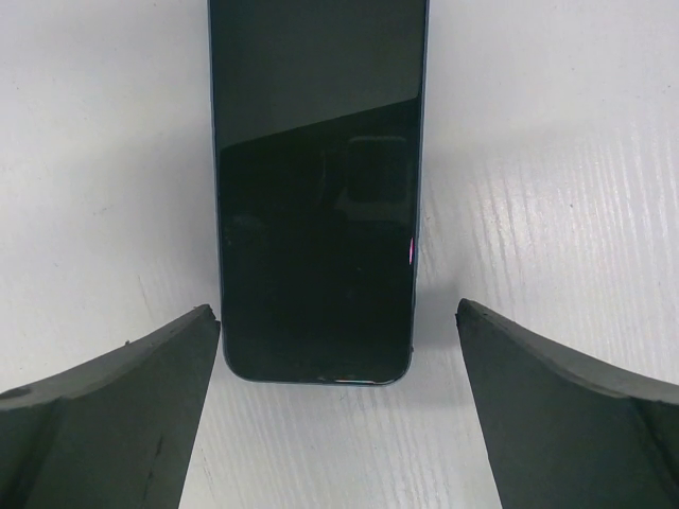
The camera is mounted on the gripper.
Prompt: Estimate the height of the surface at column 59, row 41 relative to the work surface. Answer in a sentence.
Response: Its height is 0.0 centimeters.

